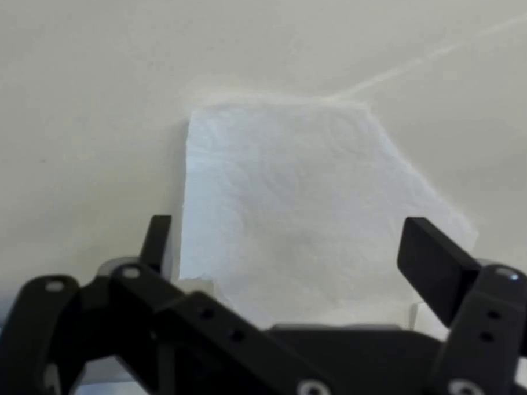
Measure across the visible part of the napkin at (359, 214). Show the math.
Actual size ≈ 16.1 cm
Edge pixels: (182, 214), (462, 214)
Size in pixels = 462 − 182 = 280 px
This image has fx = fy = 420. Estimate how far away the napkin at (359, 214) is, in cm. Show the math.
Distance from the camera = focal length × actual size / size in pixels = 420 × 16.1 / 280 = 24.2 cm
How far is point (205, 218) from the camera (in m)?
0.233
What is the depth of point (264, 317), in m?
0.277
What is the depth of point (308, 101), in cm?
20.3
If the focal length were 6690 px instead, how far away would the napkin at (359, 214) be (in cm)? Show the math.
Distance from the camera = focal length × actual size / size in pixels = 6690 × 16.1 / 280 = 384.7 cm
